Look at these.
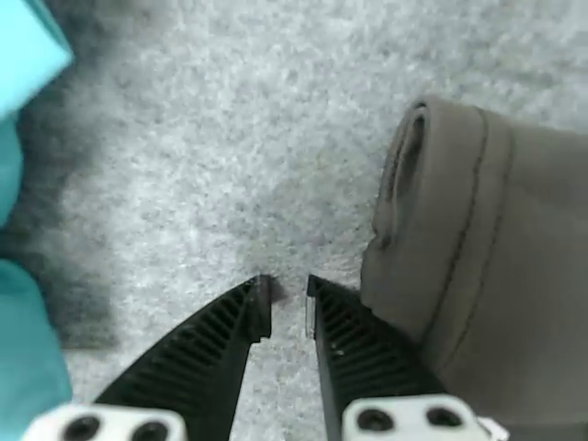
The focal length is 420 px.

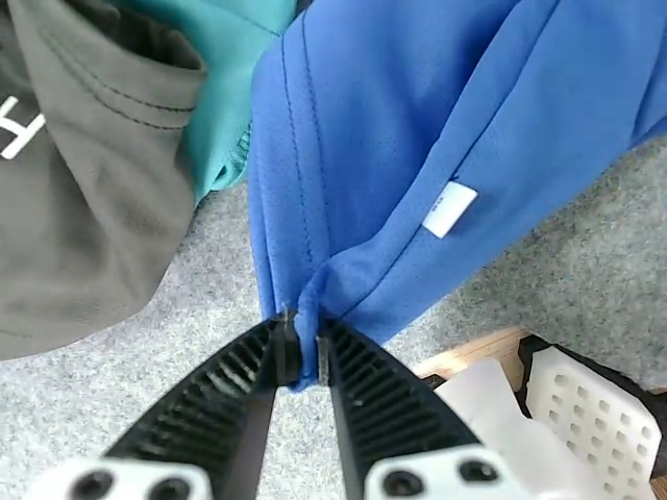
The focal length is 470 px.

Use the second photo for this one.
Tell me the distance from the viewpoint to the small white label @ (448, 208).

4.9 inches.

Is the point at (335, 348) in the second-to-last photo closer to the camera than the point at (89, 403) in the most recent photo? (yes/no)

Yes.

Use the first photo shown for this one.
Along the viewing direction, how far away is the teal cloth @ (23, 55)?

3.0 inches.

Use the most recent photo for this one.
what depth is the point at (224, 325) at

8.9 inches.

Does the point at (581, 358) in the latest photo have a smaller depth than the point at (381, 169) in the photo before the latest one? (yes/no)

No.

